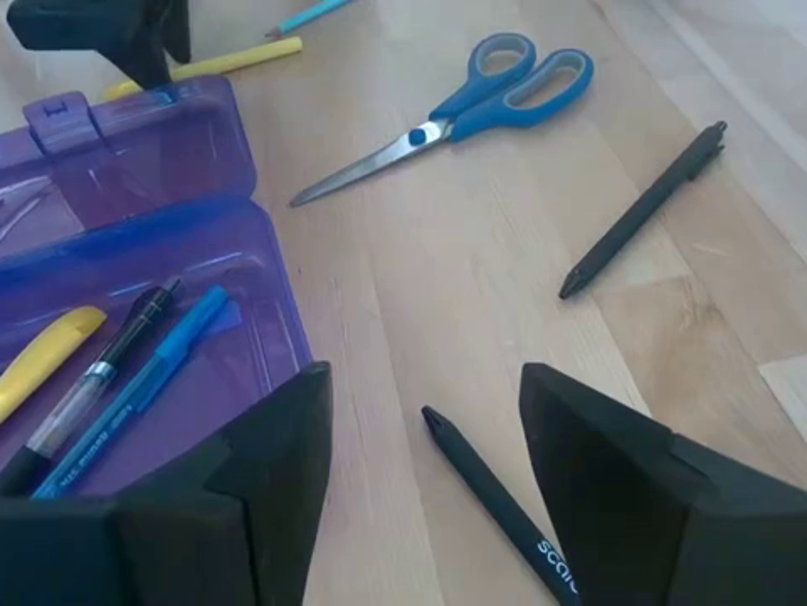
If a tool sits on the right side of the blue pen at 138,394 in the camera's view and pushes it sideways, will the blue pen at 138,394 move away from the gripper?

yes

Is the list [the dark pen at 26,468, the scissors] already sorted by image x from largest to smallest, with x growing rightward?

no

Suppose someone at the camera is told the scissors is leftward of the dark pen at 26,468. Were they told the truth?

no

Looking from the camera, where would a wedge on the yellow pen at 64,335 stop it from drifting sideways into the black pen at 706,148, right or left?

right

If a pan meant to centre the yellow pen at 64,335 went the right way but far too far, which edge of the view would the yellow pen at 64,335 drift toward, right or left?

right

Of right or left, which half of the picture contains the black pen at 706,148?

right

